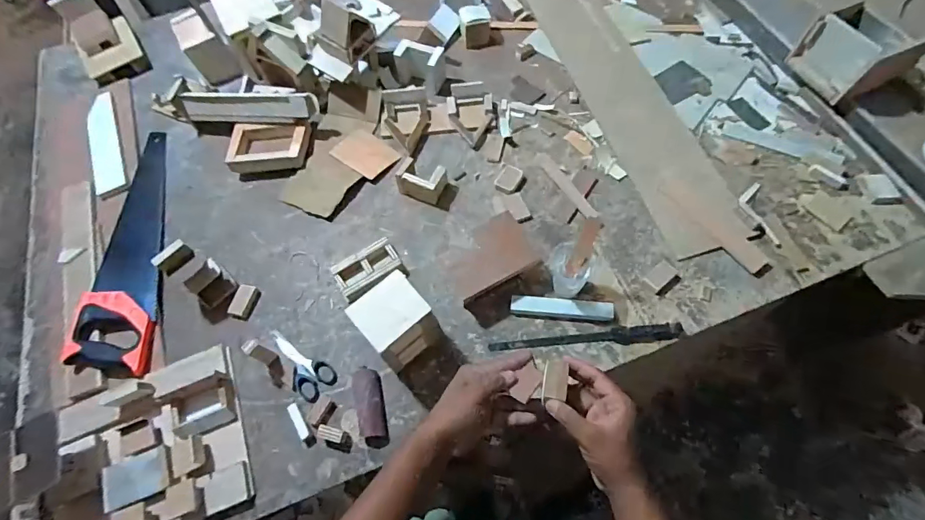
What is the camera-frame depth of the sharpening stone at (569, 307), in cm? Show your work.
Edge pixels: (510, 304), (615, 313)
Real size across the view ≈ 17.3 cm
Size in pixels = √((615 - 510)² + (313 - 304)²) = 105 px
Focal length ≈ 440 px
Distance = focal length · real size / size in pixels = 440 · 17.3 / 105 = 72.5 cm
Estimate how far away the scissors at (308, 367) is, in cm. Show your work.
Edge pixels: (271, 332), (336, 383)
Real size across the view ≈ 13.4 cm
Size in pixels = √((336 - 271)² + (383 - 332)²) = 83 px
Distance = focal length · real size / size in pixels = 440 · 13.4 / 83 = 71.0 cm
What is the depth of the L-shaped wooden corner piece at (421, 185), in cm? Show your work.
Edge pixels: (397, 169), (444, 189)
Real size across the view ≈ 9.6 cm
Size in pixels = √((444 - 397)² + (189 - 169)²) = 51 px
Distance = focal length · real size / size in pixels = 440 · 9.6 / 51 = 82.8 cm
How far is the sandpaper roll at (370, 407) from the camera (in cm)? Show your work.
Edge pixels: (363, 366), (376, 448)
Real size across the view ≈ 12.6 cm
Size in pixels = √((376 - 363)² + (448 - 366)²) = 83 px
Distance = focal length · real size / size in pixels = 440 · 12.6 / 83 = 66.8 cm
